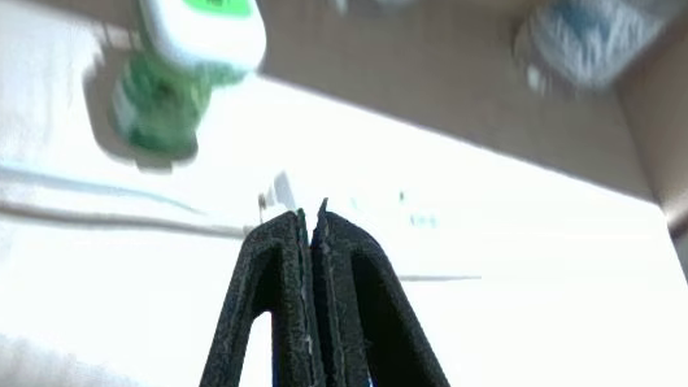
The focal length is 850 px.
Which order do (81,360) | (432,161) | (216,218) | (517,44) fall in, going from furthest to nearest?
(517,44), (432,161), (216,218), (81,360)

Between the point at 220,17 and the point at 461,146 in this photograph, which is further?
the point at 461,146

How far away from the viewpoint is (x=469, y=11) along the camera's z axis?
0.624 metres

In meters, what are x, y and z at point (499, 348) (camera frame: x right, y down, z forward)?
(0.075, 0.077, 0.425)

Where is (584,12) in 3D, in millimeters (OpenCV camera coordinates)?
(151, -114, 577)

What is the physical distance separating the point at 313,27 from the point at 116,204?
0.654 feet

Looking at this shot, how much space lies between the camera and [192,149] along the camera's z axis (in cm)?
41.8

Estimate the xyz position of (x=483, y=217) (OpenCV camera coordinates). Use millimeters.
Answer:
(74, 14, 478)

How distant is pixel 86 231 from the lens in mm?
362

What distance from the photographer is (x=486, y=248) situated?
46.4 centimetres

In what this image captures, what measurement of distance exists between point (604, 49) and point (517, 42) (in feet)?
0.201

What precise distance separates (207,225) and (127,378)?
0.087 meters

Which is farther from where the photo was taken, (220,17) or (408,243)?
(408,243)

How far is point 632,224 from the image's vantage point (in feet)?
1.747

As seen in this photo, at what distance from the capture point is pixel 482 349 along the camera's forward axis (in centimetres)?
41.9

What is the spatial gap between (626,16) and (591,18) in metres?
0.021

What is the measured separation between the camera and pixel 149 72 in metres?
0.370

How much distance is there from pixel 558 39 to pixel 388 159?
182 mm

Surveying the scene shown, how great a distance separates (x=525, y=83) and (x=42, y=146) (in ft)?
1.108

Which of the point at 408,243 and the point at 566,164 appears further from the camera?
the point at 566,164

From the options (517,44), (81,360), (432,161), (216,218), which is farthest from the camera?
(517,44)

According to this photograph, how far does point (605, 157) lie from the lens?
576 millimetres

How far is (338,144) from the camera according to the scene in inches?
18.34
